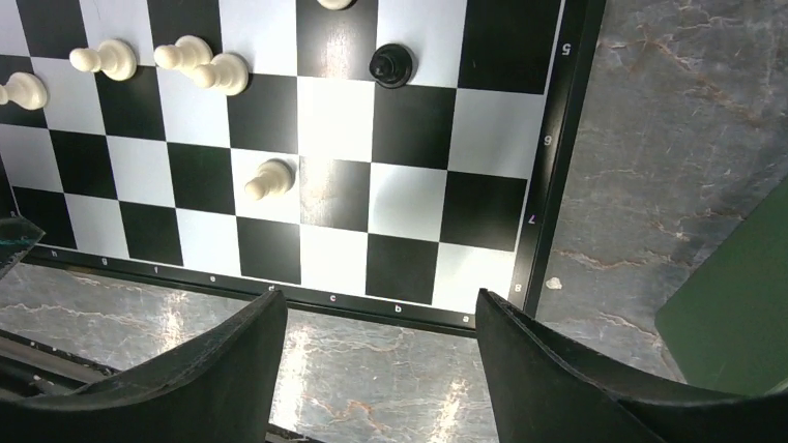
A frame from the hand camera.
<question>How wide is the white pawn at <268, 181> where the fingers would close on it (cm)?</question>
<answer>1.6</answer>
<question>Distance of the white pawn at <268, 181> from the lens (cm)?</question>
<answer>18.9</answer>
